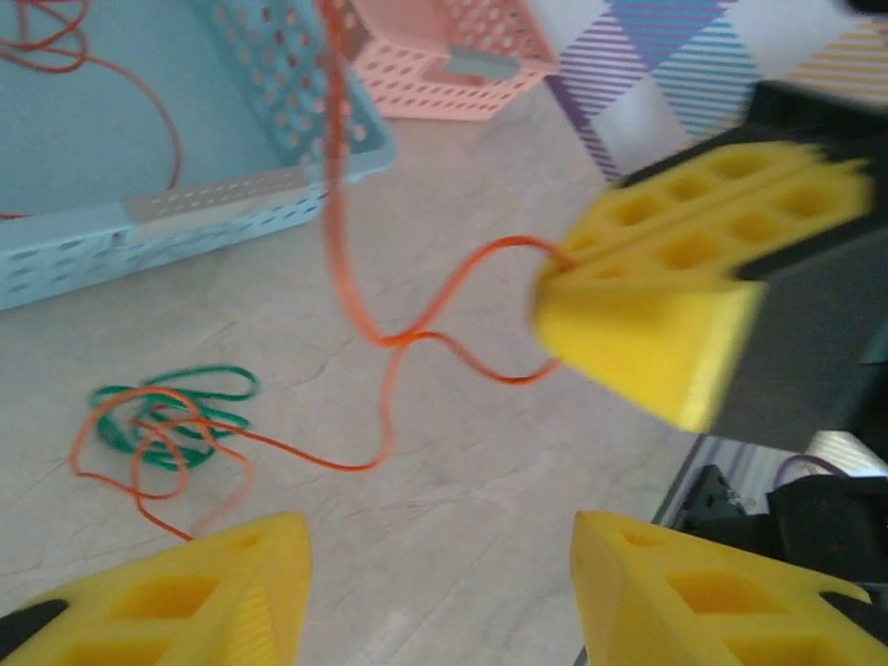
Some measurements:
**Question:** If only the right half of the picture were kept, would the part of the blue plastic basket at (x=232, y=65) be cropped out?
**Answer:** Yes.

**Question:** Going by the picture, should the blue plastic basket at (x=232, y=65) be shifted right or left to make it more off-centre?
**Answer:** Left.

